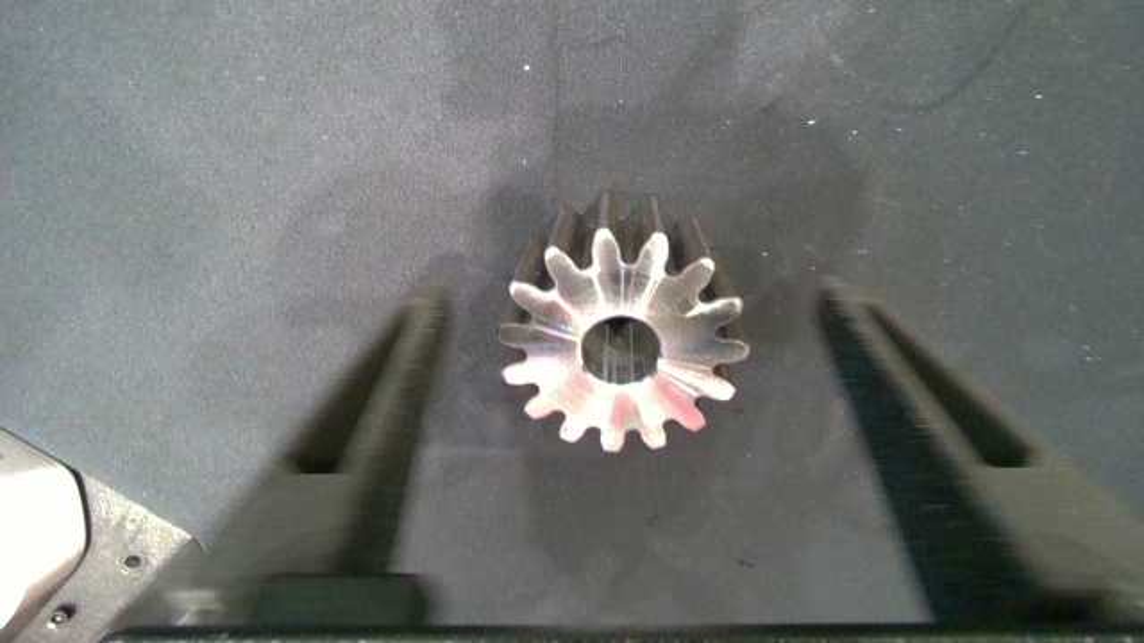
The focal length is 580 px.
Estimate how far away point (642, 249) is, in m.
0.102
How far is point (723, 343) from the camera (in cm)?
10.9
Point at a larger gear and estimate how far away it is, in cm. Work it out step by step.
Location: (626, 309)
Opposite edges: (556, 226), (670, 418)
Size in the image = √((670 - 556)² + (418 - 226)²) = 223 px
Actual size ≈ 4.5 cm
Distance from the camera = focal length × actual size / size in the image = 580 × 4.5 / 223 = 11.7 cm
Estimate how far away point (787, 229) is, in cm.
13.3
